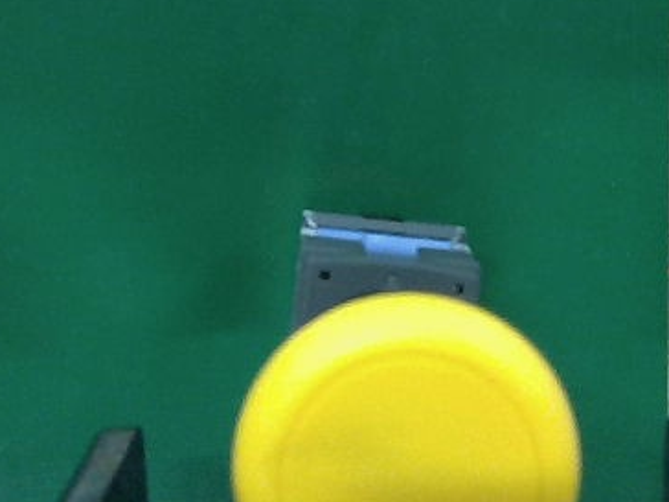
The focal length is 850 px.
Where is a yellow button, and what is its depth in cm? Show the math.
Location: (408, 433)
Opposite edges: (236, 433), (576, 433)
Size in pixels = 576 - 236 = 340 px
True size ≈ 5.6 cm
Depth = focal length × true size / size in pixels = 850 × 5.6 / 340 = 14.0 cm
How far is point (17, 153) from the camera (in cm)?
15.9
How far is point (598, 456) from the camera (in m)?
0.168
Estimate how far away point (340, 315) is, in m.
0.140
